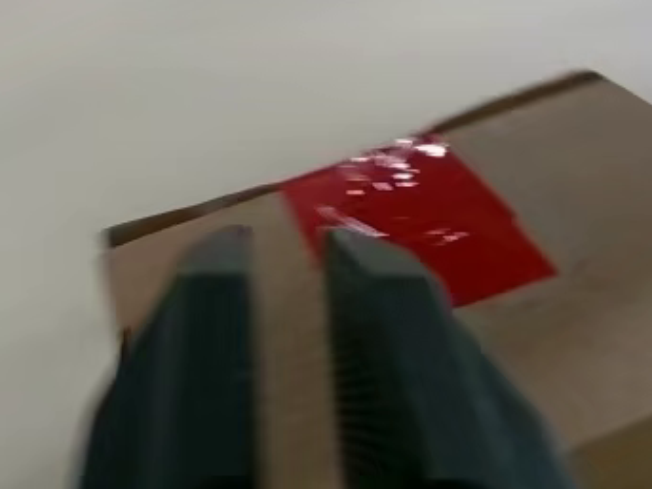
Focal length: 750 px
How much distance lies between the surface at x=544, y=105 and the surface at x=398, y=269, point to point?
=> 105 millimeters.
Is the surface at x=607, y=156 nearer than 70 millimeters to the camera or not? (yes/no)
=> No.
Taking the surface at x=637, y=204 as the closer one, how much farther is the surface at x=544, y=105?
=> 26 millimeters.
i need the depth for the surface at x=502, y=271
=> 135 millimeters.
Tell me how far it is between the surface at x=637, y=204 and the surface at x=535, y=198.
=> 18 millimeters.
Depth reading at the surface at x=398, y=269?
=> 81 millimeters.
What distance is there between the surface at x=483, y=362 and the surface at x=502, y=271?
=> 65 millimeters.
